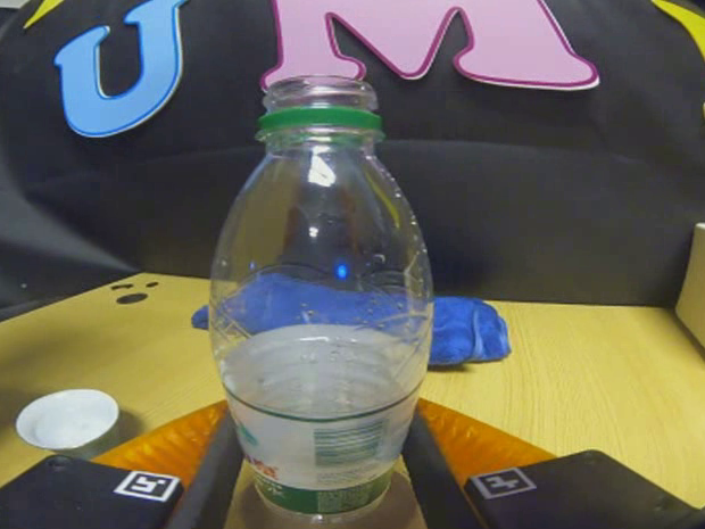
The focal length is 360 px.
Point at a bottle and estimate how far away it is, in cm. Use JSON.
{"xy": [321, 305], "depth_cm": 8.5}
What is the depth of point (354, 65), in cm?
34.6
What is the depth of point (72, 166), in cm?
47.5
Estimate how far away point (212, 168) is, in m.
0.49
